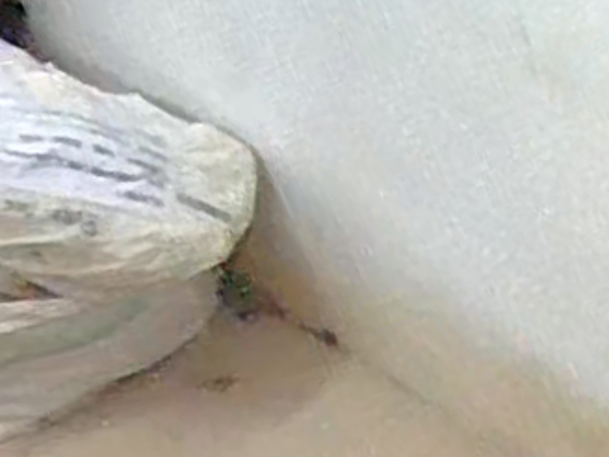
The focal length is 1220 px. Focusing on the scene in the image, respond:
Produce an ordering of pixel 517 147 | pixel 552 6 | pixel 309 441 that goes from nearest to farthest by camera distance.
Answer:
1. pixel 552 6
2. pixel 517 147
3. pixel 309 441

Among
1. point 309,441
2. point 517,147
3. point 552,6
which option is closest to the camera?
point 552,6

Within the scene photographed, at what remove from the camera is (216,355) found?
1.528 meters

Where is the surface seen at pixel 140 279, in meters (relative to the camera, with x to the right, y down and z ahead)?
(-0.176, 0.055, 1.293)

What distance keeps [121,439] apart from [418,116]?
506 millimetres

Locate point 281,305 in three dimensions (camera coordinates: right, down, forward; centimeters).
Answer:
(-3.0, 9.8, 155.2)

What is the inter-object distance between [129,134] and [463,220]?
1.299 ft

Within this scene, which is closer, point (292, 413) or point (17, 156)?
point (17, 156)

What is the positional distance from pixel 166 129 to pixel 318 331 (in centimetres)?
33.9

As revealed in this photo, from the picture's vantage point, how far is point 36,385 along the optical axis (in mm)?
1359

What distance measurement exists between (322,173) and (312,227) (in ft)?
0.255

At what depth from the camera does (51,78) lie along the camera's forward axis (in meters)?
1.368

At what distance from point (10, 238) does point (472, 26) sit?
0.524 metres

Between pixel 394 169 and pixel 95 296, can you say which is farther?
pixel 394 169

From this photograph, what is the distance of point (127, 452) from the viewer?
1.410 metres

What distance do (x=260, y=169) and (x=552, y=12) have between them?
42.4cm

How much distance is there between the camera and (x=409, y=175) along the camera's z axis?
1.422 m

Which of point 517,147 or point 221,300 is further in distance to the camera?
point 221,300

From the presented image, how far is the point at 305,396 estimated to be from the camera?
4.931ft

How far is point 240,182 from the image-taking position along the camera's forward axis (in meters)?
1.404

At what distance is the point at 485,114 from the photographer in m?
1.328

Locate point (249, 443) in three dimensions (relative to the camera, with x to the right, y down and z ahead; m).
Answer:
(-0.066, 0.258, 1.457)

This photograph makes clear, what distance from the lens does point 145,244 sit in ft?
4.211
